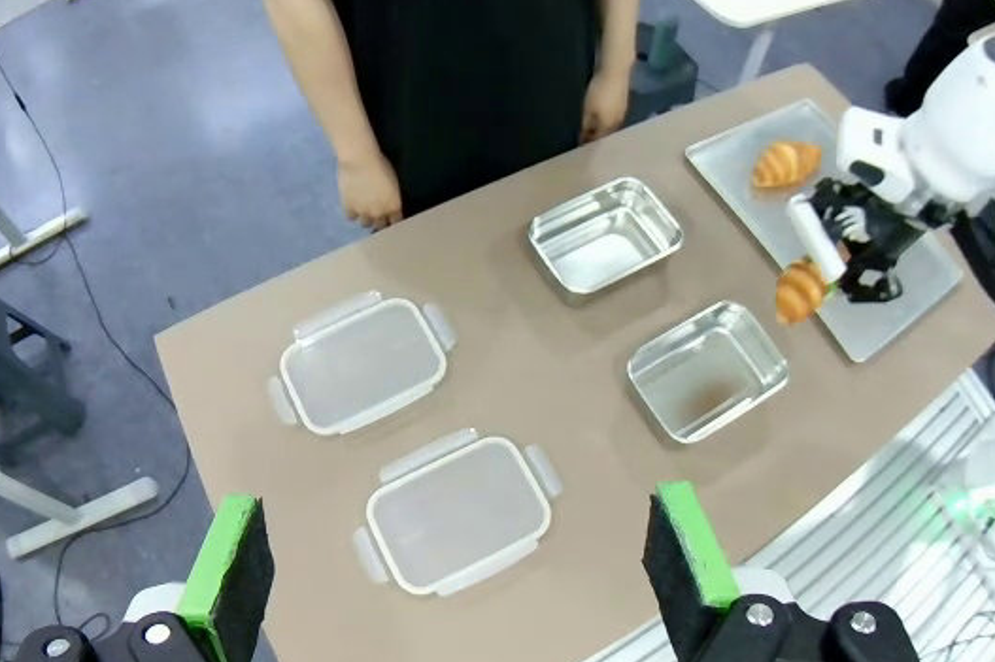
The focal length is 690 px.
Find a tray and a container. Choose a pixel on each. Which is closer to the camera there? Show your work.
Tray: pixel (616, 231), depth: about 92.4 cm
Container: pixel (716, 364), depth: about 82.1 cm
Compare the depths: 82.1 < 92.4
Answer: container
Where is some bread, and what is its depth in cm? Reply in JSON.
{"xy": [788, 165], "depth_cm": 92.4}
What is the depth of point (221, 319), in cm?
86.0
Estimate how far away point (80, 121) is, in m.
2.248
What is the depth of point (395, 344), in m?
0.834
